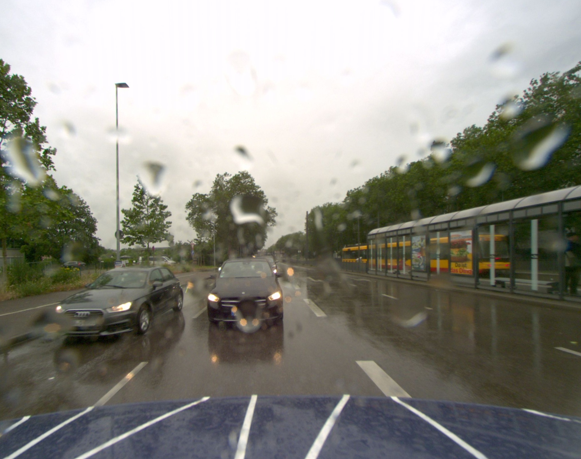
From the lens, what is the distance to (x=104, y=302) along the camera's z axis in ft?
15.8

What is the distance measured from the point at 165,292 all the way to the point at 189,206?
166 ft

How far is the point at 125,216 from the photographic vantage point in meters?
20.4

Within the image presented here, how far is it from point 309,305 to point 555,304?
6730mm

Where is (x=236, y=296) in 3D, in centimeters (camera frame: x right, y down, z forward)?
(-118, 144, 560)

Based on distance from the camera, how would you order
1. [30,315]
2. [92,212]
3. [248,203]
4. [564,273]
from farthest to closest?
1. [92,212]
2. [248,203]
3. [564,273]
4. [30,315]

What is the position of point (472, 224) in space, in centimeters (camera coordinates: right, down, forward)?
(673, -10, 1141)

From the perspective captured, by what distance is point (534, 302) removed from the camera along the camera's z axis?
28.7ft

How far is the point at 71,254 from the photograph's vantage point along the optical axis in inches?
1721

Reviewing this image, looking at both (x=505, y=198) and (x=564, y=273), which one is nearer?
(x=564, y=273)

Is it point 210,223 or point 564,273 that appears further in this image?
point 210,223

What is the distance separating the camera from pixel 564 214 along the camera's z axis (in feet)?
27.4

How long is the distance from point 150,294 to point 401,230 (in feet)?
46.1

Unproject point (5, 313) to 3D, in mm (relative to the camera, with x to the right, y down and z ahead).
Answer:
(-8325, 2407, 6702)

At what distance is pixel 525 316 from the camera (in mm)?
7591

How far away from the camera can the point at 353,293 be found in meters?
12.0

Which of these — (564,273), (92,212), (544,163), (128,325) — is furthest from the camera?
(92,212)

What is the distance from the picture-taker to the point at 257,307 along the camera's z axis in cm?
558

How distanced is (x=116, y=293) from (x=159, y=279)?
52.6 inches

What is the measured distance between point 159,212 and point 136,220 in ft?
6.30

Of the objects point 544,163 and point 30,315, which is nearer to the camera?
point 30,315

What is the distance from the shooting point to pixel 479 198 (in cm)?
3839

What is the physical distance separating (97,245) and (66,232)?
264 inches
